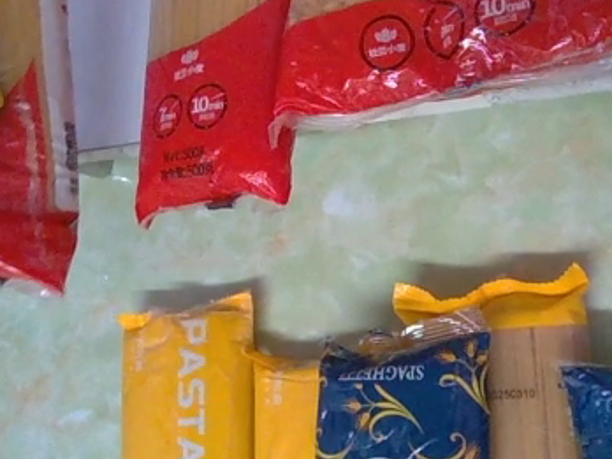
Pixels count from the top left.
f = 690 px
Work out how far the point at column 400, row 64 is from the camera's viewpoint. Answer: about 10 inches
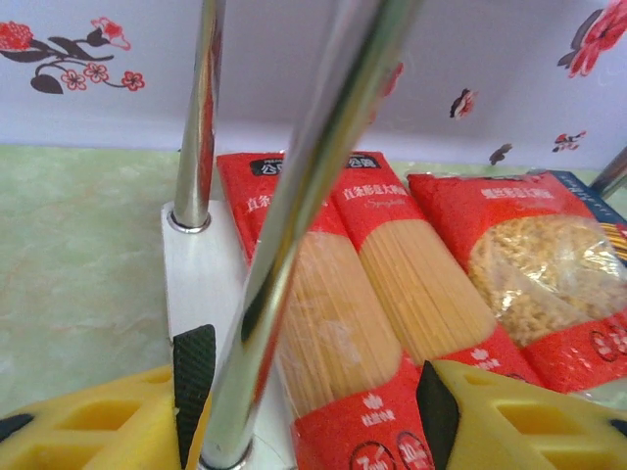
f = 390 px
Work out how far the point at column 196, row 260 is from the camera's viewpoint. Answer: about 10 inches
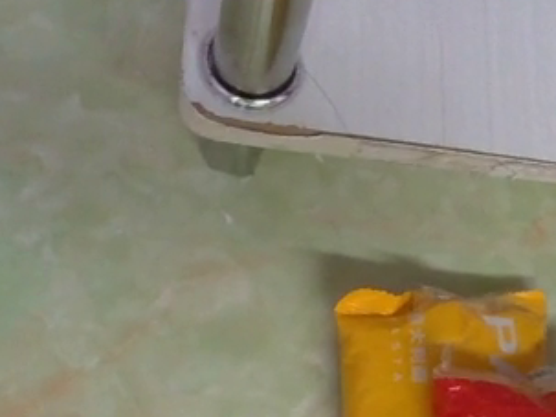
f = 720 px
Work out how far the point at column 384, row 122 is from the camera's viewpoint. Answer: about 9 inches
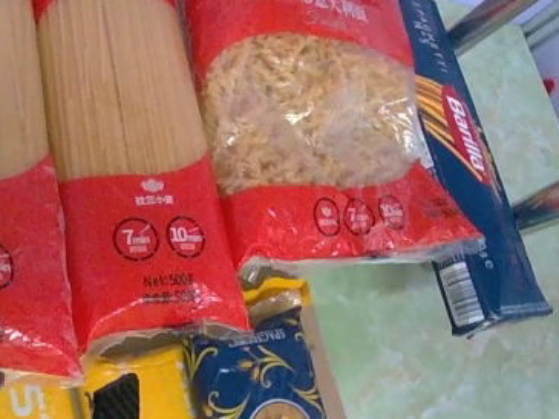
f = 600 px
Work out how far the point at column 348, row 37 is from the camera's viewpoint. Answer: about 15 inches
